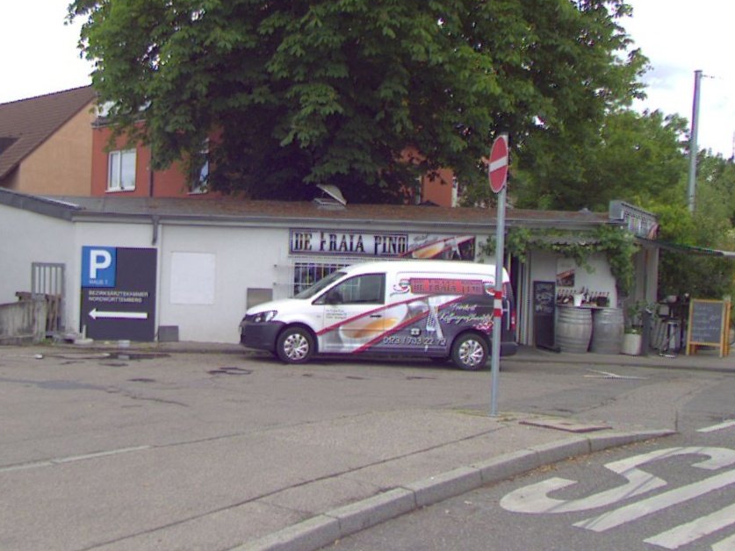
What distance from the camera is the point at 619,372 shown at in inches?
649

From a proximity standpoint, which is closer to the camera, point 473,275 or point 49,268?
point 473,275

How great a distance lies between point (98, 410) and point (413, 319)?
24.1 ft

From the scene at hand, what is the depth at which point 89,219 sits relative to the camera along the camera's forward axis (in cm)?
1654

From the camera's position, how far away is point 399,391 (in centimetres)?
1160

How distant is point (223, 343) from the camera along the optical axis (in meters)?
17.0

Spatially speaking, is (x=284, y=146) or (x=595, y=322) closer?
(x=595, y=322)

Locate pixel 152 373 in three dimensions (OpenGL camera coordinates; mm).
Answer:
(-3052, -1352, -12146)

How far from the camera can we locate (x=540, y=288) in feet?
65.8

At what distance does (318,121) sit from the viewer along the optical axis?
17902mm

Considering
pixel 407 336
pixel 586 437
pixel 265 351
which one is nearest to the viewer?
pixel 586 437

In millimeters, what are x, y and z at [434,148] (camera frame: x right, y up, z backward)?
(1575, 3060, -22684)

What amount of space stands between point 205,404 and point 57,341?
7482mm

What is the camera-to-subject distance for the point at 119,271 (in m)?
16.7

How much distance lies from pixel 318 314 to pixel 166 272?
3896 millimetres

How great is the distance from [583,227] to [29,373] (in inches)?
514

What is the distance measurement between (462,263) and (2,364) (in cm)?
790

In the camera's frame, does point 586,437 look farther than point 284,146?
No

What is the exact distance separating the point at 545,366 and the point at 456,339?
7.17 feet

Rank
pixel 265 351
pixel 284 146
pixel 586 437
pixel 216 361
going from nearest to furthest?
pixel 586 437, pixel 216 361, pixel 265 351, pixel 284 146

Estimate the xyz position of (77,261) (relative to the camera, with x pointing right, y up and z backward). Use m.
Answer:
(-5.67, 0.29, -16.49)

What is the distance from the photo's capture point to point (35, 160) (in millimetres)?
36810

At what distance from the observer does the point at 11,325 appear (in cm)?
1638
